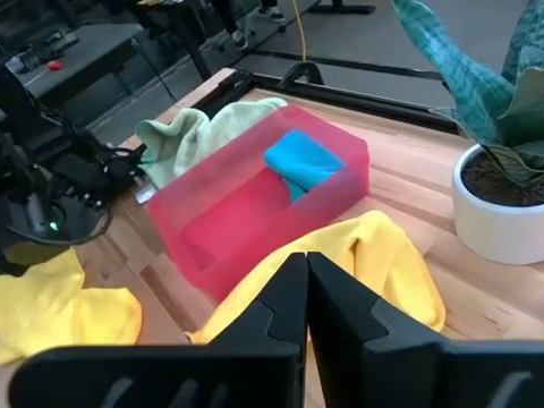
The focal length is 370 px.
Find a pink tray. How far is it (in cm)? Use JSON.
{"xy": [226, 214], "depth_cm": 53.3}
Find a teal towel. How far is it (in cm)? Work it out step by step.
Location: (298, 159)
Endpoints: (280, 175), (321, 146)
Size in the image = sqrt((321 - 280)^2 + (175 - 146)^2) = 50 px
True size: about 7.0 cm
Distance = focal length * true size / size in the image = 370 * 7.0 / 50 = 51.8 cm
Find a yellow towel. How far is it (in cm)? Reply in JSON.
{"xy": [34, 309], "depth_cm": 51.5}
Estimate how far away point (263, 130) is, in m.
0.56
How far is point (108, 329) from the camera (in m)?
0.45
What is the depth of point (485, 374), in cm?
3.5
